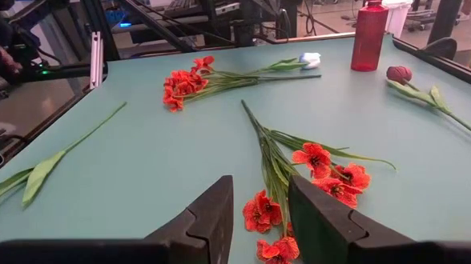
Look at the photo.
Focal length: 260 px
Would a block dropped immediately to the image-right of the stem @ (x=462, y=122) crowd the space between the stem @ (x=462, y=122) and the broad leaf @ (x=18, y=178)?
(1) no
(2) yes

1

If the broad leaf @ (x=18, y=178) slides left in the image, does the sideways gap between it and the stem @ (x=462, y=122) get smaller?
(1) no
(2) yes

1

